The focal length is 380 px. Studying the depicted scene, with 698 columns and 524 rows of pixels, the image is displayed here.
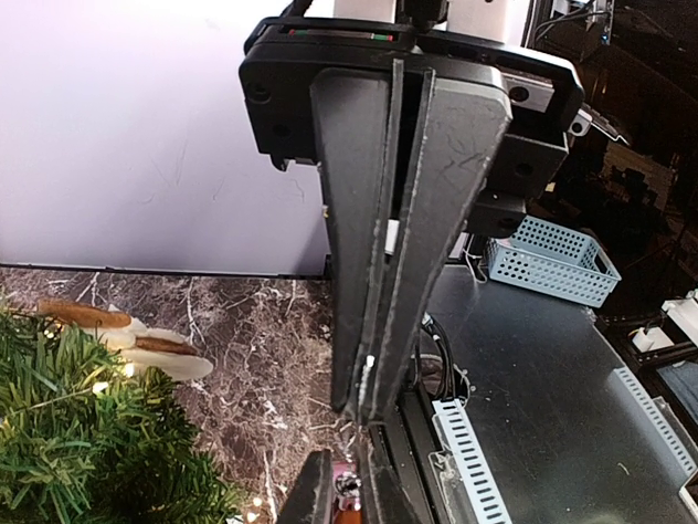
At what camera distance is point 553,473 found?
362mm

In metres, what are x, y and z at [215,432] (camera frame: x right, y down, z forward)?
(-0.142, 0.183, 0.362)

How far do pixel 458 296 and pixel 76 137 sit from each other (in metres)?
0.713

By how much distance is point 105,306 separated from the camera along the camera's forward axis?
18.99 inches

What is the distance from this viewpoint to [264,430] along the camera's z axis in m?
0.378

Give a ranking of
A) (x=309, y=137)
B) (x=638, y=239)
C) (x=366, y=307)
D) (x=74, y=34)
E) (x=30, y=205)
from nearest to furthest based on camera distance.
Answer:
(x=366, y=307), (x=309, y=137), (x=74, y=34), (x=30, y=205), (x=638, y=239)

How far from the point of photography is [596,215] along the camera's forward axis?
9.859ft

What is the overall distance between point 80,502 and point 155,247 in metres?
0.591

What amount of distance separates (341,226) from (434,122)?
3.1 cm

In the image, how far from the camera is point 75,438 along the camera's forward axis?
0.340 feet

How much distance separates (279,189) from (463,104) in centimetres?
56.1

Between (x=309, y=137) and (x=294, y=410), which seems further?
(x=294, y=410)

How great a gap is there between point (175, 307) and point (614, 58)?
4.162 meters

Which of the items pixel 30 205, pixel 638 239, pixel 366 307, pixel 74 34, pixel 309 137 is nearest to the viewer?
pixel 366 307

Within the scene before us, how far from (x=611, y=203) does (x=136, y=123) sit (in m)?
3.727

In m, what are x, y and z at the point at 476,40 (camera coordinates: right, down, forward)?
(0.037, -0.063, 0.091)

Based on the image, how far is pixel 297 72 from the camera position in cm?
8.8

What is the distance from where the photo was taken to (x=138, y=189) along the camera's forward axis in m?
0.560

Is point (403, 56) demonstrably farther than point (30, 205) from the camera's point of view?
No

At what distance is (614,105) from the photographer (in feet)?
9.535

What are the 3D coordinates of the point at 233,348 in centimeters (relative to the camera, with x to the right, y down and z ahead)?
(-15.0, 11.3, 47.2)

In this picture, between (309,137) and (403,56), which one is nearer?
(403,56)

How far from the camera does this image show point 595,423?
1.412 feet
